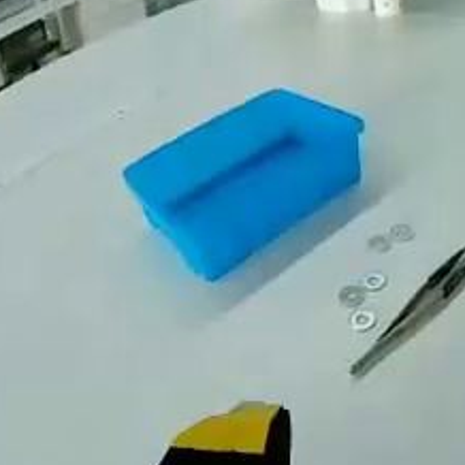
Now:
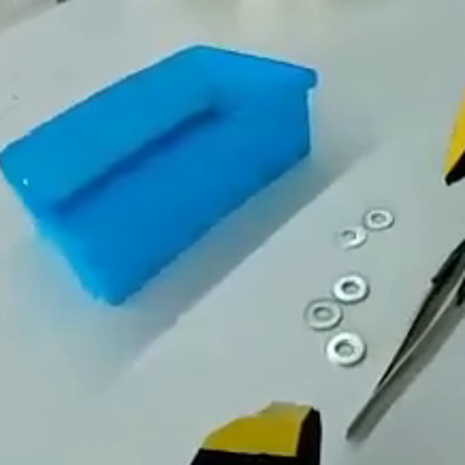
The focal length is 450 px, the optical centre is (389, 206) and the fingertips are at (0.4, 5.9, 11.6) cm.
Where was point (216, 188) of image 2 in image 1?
[289, 202]
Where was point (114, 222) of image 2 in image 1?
[214, 222]
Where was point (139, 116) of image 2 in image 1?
[234, 142]
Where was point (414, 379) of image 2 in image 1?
[405, 342]
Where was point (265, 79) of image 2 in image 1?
[327, 122]
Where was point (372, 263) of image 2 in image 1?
[391, 264]
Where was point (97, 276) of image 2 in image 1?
[200, 260]
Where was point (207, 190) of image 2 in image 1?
[283, 203]
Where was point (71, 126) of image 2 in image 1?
[181, 149]
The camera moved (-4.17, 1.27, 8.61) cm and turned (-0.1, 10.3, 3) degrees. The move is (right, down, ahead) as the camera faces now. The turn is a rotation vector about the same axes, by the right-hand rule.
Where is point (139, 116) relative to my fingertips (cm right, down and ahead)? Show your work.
Same point in image 1: (234, 142)
Lens distortion: too large to triangulate
Estimated depth ≈ 26.5 cm
Right of the camera ≈ -16.8 cm
Down from the camera ≈ -6.0 cm
From the fingertips = (right, down, depth) - fingertips = (-16.8, -6.0, 26.5) - (0.4, 5.9, 11.6) = (-17.2, -11.9, 14.9) cm
Between the fingers? no
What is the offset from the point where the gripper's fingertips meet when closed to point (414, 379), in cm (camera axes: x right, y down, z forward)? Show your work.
Same point in image 1: (405, 342)
Lens distortion: significant, but it mostly cancels in the depth
With the camera's turn undone = (405, 342) rotated by (0.1, -10.3, -3) degrees = (331, 343)
Disparity in x = 331 - 414 = -83 px
Pixels from centre = 331 - 389 = -58 px
Depth = (focal length × move right - pixels from centre × move ahead) / disparity = (450 × (-4.17) - (-58) × 8.61) / (-83) = (-1876.5 - (-499.38)) / (-83) = -1377.12 / (-83) = 16.6 cm
Right of the camera ≈ 1.0 cm
Down from the camera ≈ 6.8 cm
From the fingertips = (right, down, depth) - fingertips = (1.0, 6.8, 16.6) - (0.4, 5.9, 11.6) = (0.6, 0.9, 5.0) cm
Between the fingers? no
